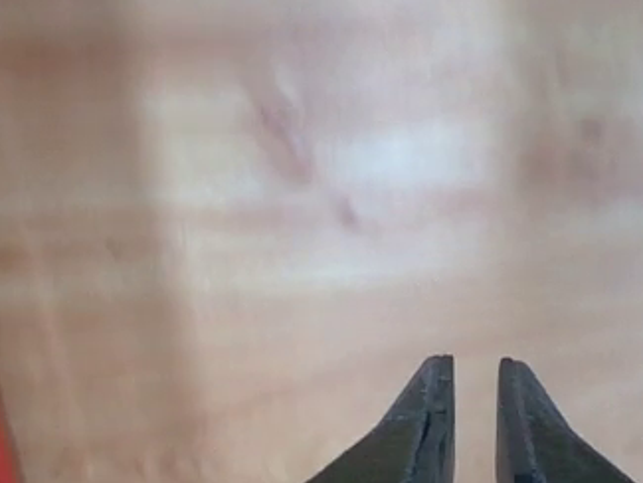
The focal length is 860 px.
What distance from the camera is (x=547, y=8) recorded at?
23.4 centimetres

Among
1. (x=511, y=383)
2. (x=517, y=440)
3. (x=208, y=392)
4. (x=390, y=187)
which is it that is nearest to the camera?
(x=517, y=440)

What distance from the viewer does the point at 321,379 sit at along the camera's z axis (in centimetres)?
28.9

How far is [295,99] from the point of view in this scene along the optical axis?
258mm

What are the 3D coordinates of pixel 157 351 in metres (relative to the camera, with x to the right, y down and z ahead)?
(-0.053, 0.037, 0.298)

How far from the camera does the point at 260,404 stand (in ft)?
0.974

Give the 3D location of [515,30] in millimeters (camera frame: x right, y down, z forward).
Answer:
(55, -60, 238)

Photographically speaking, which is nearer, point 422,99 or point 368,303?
point 422,99

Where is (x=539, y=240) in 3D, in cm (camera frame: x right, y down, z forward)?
(6.7, 0.0, 25.7)

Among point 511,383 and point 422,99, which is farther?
point 422,99

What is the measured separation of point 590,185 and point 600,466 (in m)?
0.169

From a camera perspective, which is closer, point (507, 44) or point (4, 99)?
point (507, 44)

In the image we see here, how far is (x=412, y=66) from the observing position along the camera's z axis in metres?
0.248

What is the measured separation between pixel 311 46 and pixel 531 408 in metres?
0.163

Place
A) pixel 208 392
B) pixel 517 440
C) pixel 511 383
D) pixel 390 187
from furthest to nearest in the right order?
pixel 208 392 → pixel 390 187 → pixel 511 383 → pixel 517 440

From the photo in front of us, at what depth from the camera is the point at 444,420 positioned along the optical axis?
0.112 metres

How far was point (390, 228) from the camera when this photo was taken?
0.872 ft

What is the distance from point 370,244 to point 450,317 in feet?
0.114

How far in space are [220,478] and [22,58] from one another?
0.151 metres

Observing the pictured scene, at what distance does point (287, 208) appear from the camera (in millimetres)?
270

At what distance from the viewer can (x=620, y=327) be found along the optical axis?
26.1 centimetres

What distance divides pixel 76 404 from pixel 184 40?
0.133 metres

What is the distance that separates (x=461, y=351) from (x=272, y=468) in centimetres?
8.2
